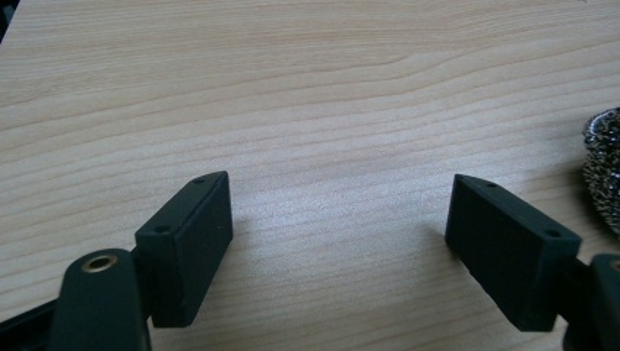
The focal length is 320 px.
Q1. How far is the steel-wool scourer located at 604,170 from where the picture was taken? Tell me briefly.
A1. In camera coordinates, the steel-wool scourer located at 604,170 has a depth of 9.7 centimetres.

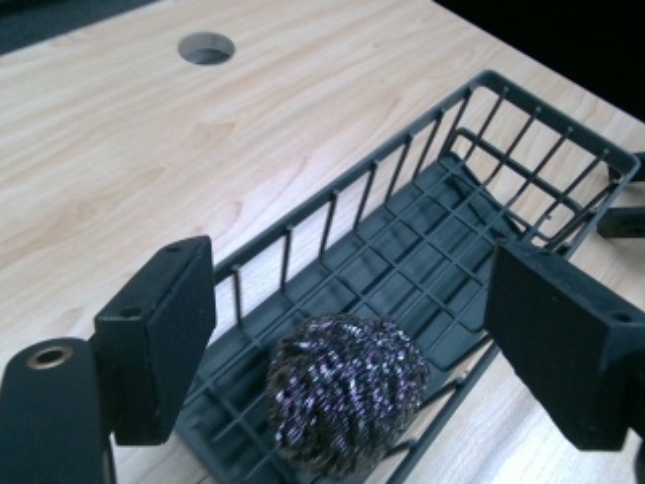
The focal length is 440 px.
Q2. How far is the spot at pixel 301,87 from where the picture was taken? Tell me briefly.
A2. In camera coordinates, the spot at pixel 301,87 has a depth of 36.7 centimetres.

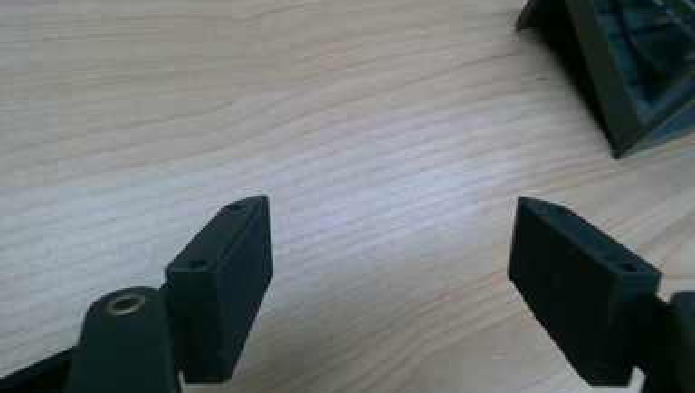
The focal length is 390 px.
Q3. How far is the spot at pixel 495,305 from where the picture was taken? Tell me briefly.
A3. In camera coordinates, the spot at pixel 495,305 has a depth of 14.1 centimetres.

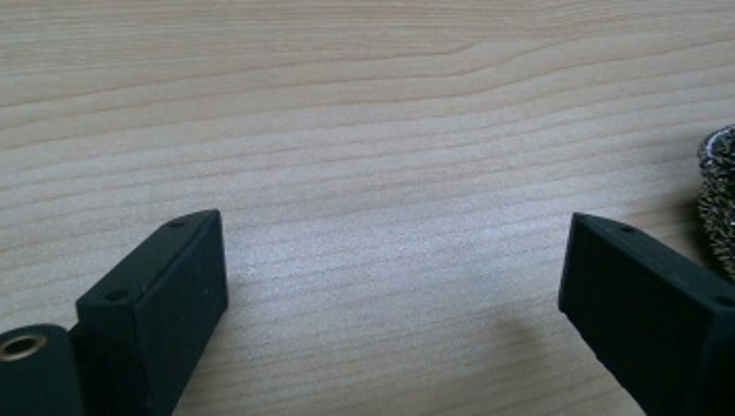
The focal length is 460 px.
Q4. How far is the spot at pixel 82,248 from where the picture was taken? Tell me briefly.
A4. In camera coordinates, the spot at pixel 82,248 has a depth of 10.4 centimetres.

